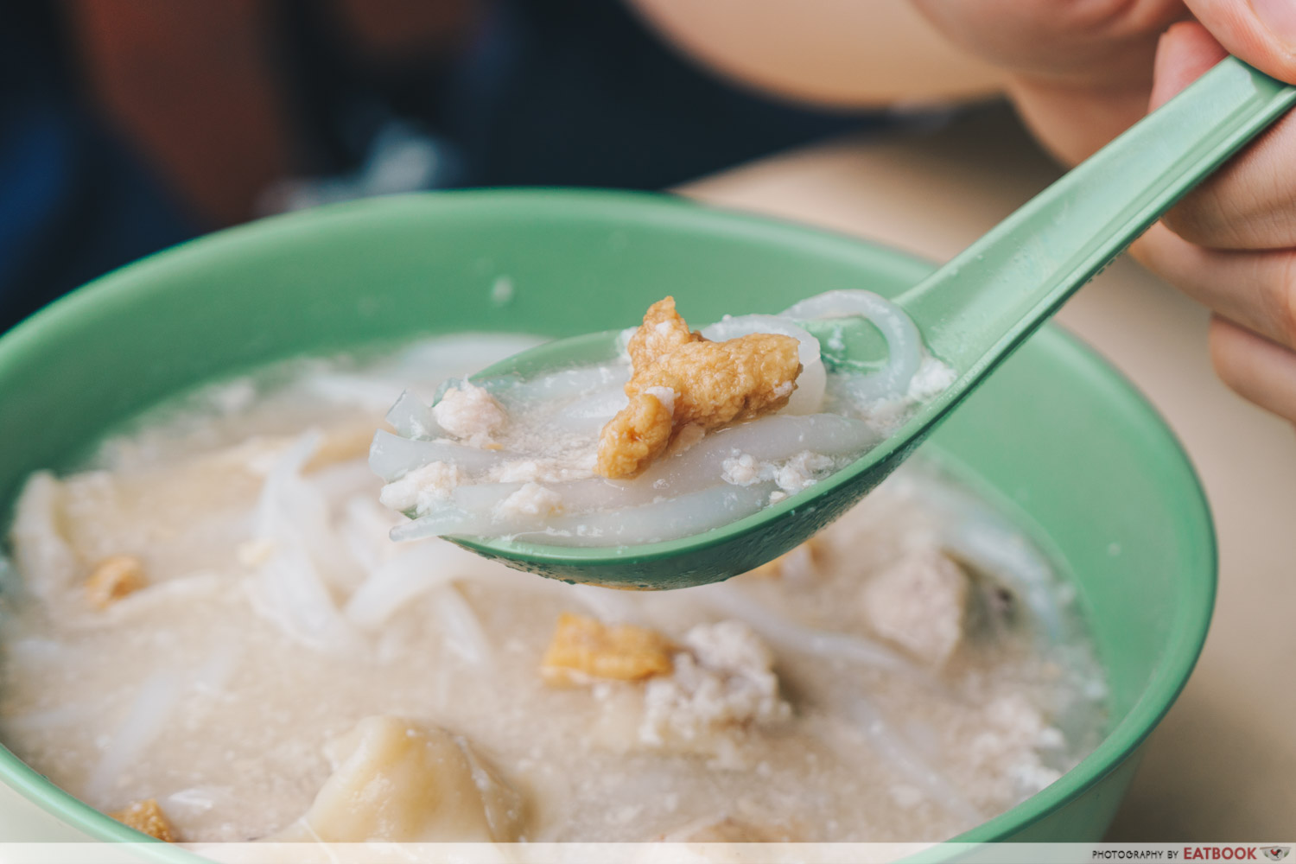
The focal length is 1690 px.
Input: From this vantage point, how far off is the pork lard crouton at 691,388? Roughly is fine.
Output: about 20 cm
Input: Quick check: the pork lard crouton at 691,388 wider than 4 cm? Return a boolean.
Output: false
